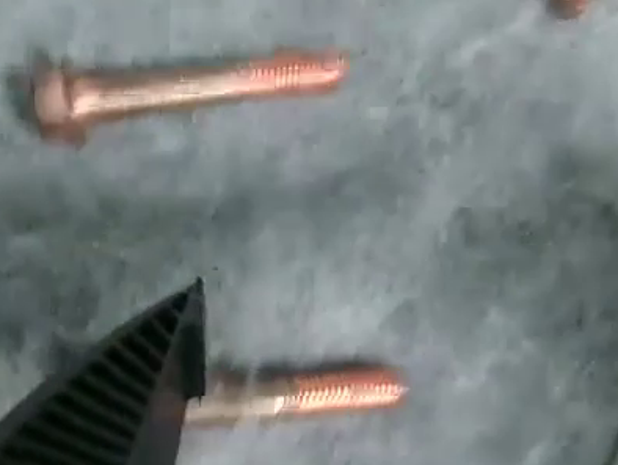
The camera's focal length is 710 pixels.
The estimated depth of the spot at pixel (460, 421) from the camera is 17.1 centimetres.
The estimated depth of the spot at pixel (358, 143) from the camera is 17.7 centimetres.
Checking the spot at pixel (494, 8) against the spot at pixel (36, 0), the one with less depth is the spot at pixel (36, 0).
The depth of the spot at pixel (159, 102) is 15.9 centimetres.
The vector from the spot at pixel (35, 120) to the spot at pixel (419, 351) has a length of 10.5 centimetres.
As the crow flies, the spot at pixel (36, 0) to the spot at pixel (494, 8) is 11.8 centimetres.
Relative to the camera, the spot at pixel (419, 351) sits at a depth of 17.2 centimetres.
